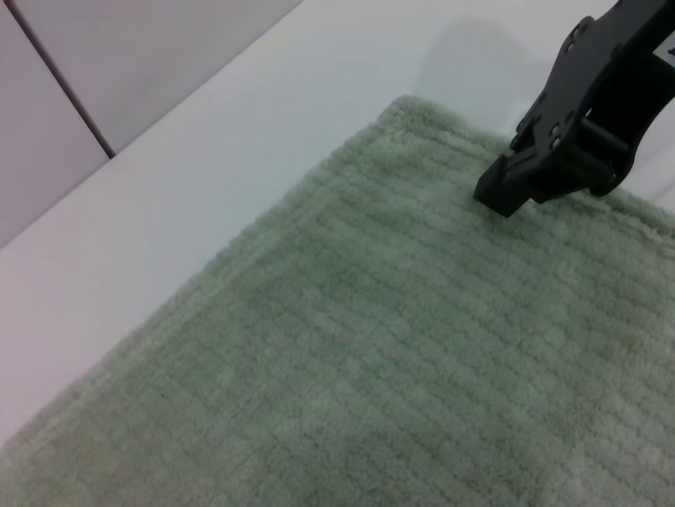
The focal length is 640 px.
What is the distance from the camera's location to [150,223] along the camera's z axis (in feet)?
1.109

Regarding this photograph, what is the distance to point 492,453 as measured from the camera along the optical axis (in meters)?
0.234

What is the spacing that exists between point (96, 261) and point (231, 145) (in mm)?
96

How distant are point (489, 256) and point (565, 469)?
94mm

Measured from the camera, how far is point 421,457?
238mm

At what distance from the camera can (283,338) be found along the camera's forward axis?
278 millimetres

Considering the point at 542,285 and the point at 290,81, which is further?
the point at 290,81

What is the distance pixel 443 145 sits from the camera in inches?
12.77

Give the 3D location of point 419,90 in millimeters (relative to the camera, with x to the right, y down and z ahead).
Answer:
(49, -91, 354)

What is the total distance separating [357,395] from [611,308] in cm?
10.7

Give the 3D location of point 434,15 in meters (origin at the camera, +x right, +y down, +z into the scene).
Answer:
(0.062, -0.145, 0.388)

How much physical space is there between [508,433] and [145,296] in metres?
0.177

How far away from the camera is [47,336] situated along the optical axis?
0.307 metres

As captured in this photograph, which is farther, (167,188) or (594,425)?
(167,188)

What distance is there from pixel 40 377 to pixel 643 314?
25.9cm

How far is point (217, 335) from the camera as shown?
28.6 cm

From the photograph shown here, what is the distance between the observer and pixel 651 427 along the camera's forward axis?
0.230m

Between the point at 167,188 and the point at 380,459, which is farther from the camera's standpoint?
the point at 167,188

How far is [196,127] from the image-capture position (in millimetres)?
375

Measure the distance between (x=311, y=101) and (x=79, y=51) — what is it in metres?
0.124

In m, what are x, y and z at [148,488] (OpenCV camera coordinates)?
(-0.070, 0.090, 0.251)
